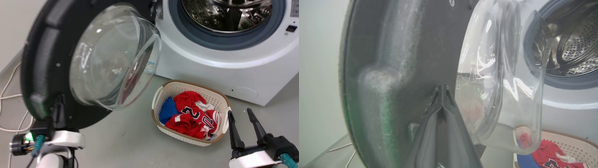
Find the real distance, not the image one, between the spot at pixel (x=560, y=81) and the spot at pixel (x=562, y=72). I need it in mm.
34 millimeters

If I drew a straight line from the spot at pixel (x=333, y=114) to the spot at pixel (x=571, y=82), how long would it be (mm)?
1168 millimeters

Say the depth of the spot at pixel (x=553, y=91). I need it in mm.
448 millimeters

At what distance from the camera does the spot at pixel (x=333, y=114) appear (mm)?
634 millimeters

